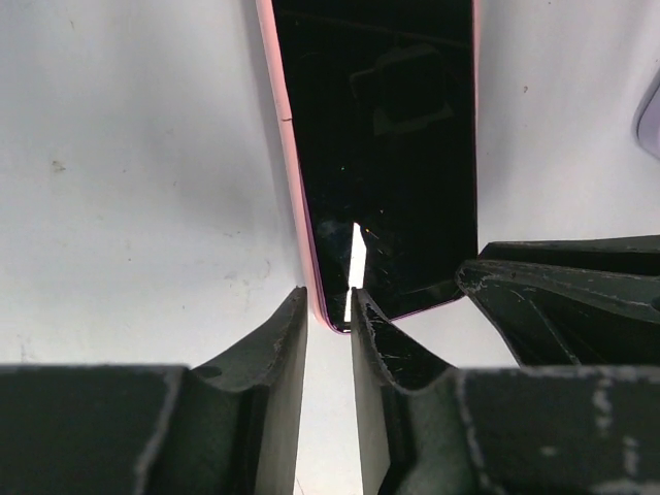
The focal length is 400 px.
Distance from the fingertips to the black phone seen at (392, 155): 5.6 cm.
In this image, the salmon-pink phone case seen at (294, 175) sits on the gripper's left.
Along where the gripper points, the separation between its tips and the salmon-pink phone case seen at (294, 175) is 2.5 cm.
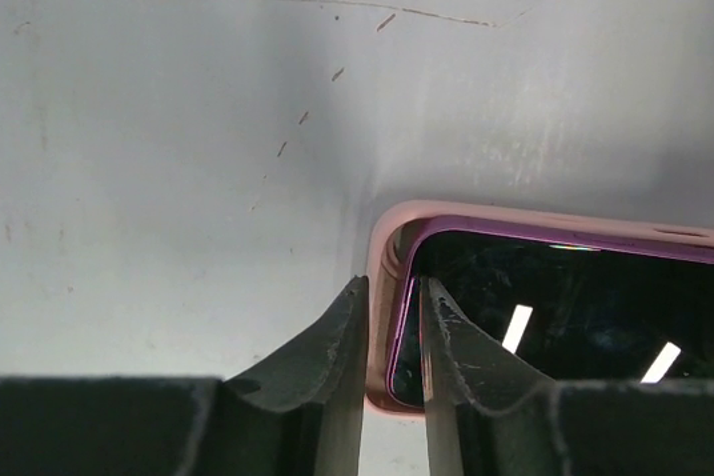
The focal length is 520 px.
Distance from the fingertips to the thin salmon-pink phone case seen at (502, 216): 4.1 cm.
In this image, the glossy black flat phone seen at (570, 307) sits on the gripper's right.
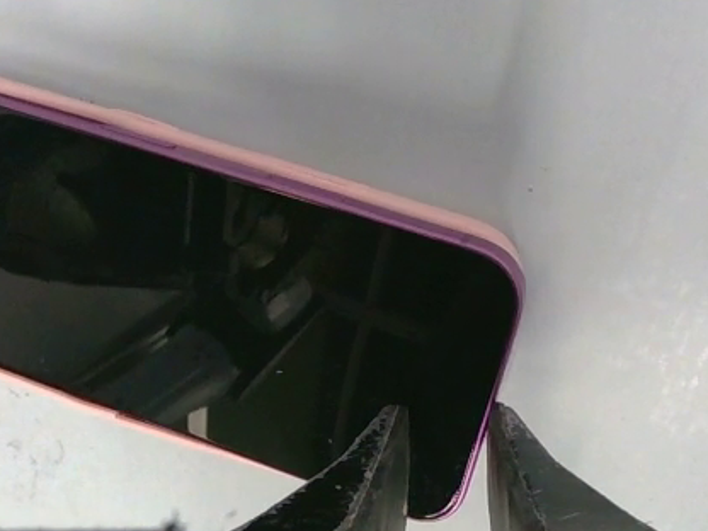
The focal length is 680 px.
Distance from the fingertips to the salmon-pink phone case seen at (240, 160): 7.4 cm.
